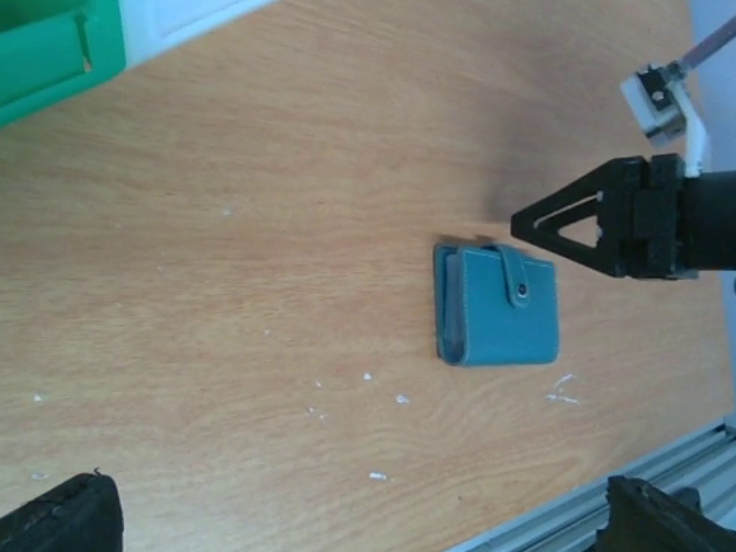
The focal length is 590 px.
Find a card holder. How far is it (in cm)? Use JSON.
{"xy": [496, 294], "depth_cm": 37.8}
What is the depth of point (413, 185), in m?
0.37
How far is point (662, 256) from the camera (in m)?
0.31
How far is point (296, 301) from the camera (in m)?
0.30
